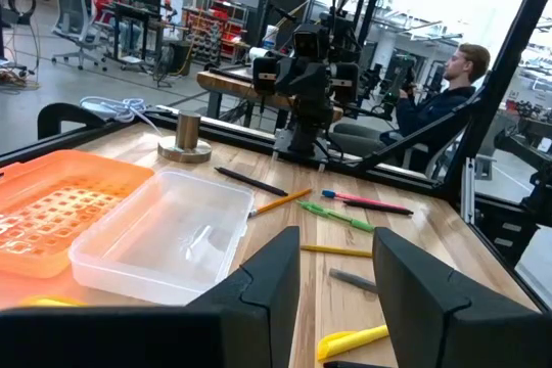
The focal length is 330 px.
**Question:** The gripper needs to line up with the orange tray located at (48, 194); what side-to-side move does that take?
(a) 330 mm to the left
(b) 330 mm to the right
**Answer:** (a) 330 mm to the left

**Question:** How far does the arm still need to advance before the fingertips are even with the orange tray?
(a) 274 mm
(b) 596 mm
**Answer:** (a) 274 mm

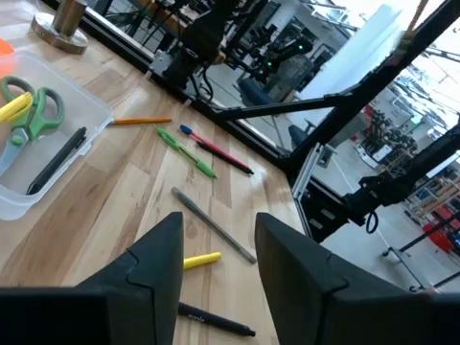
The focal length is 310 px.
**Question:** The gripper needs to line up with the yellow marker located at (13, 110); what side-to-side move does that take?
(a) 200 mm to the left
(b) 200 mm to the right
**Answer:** (a) 200 mm to the left

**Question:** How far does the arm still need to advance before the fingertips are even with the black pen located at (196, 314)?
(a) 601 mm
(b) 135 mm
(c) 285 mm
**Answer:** (b) 135 mm

